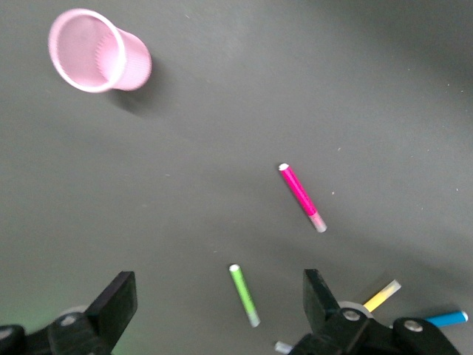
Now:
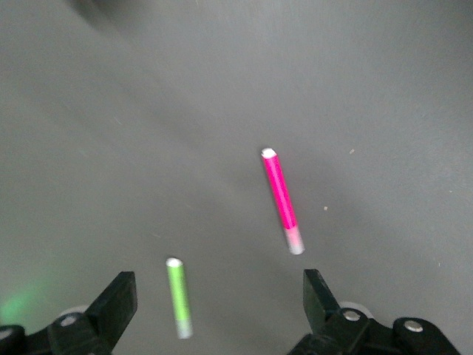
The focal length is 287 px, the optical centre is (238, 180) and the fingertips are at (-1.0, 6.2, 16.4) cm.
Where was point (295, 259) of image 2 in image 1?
[323, 237]
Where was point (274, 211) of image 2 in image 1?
[299, 208]
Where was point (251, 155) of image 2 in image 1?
[271, 171]
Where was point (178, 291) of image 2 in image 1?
[242, 289]
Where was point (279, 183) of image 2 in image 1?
[297, 186]
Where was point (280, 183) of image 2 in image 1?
[297, 185]
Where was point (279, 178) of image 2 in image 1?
[296, 182]
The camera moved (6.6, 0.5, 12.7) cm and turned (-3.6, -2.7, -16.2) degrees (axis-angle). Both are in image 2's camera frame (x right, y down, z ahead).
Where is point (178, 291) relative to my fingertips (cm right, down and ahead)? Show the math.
Match in image 1: (242, 289)
Lens distortion: small
Corrected for the turn = (242, 289) rotated by (3.6, 2.7, 16.2) degrees = (228, 268)
Parallax in x = 228 − 178 = 50 px
Pixels from centre = 228 − 238 = -10 px
Depth = (focal length × move right − pixels from centre × move ahead) / parallax = (287 × 6.6 − (-10) × 12.7) / 50 = (1894.2 − (-127)) / 50 = 2021.2 / 50 = 40.4 cm
Right of the camera = (x − centre x) × depth / focal length = (178 − 238) × 40.4 / 287 = -8.4 cm
Down from the camera = (y − centre y) × depth / focal length = (291 − 180) × 40.4 / 287 = 15.6 cm
From the fingertips = (right, down, depth) − fingertips = (-8.4, 15.6, 40.4) − (-1.0, 6.2, 16.4) = (-7.4, 9.4, 24.0) cm
Between the fingers? no
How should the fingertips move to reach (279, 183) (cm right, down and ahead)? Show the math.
Match in image 1: (297, 186)
Lens distortion: small
Corrected for the turn = (297, 186) rotated by (3.6, 2.7, 16.2) degrees = (309, 186)
Parallax in x = 309 − 279 = 30 px
Pixels from centre = 309 − 238 = 71 px
Depth = (focal length × move right − pixels from centre × move ahead) / parallax = (287 × 6.6 − 71 × 12.7) / 30 = (1894.2 − 901.7) / 30 = 992.5 / 30 = 33.1 cm
Right of the camera = (x − centre x) × depth / focal length = (279 − 238) × 33.1 / 287 = 4.7 cm
Down from the camera = (y − centre y) × depth / focal length = (183 − 180) × 33.1 / 287 = 0.3 cm
From the fingertips = (right, down, depth) − fingertips = (4.7, 0.3, 33.1) − (-1.0, 6.2, 16.4) = (5.7, -5.9, 16.7) cm
Between the fingers? no
